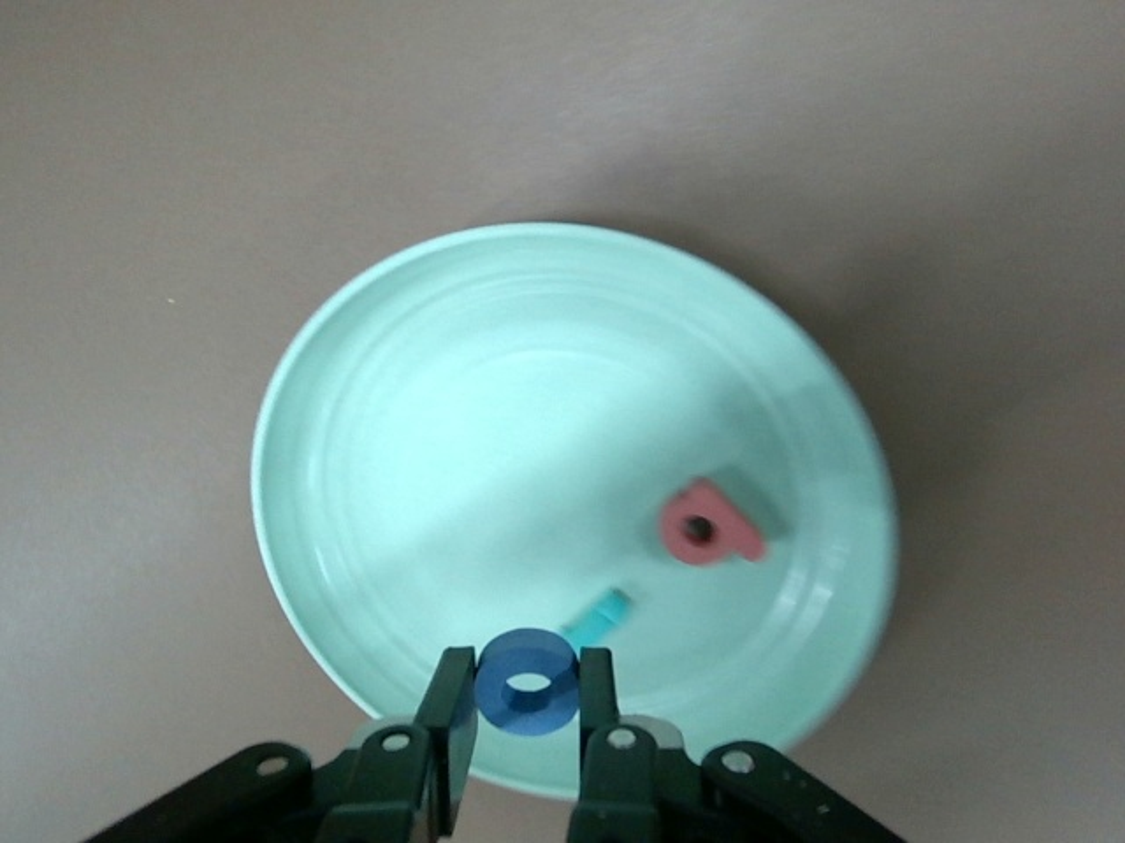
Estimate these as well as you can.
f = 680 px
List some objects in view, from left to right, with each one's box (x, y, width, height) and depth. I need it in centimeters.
- mint green plate: [251, 223, 644, 573], 21.8 cm
- cyan plastic piece: [562, 588, 69, 64], 23.1 cm

